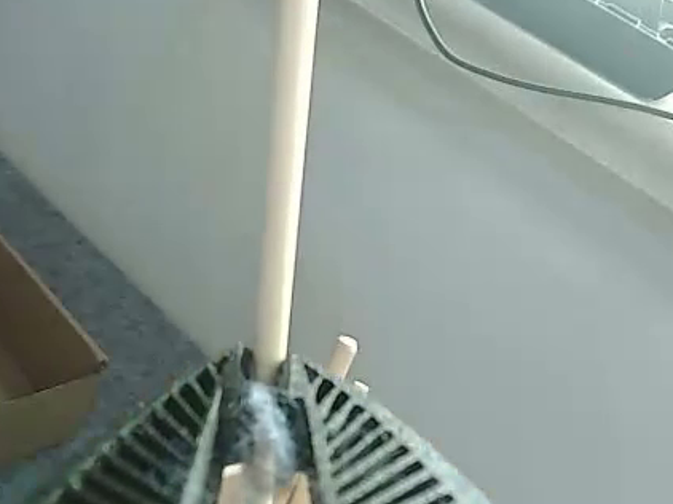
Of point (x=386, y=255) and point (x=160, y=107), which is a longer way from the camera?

Point (x=160, y=107) is the farther one.

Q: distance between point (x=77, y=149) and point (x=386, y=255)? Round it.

Around 10 inches, point to point.

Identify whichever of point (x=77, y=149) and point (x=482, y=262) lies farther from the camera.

point (x=77, y=149)

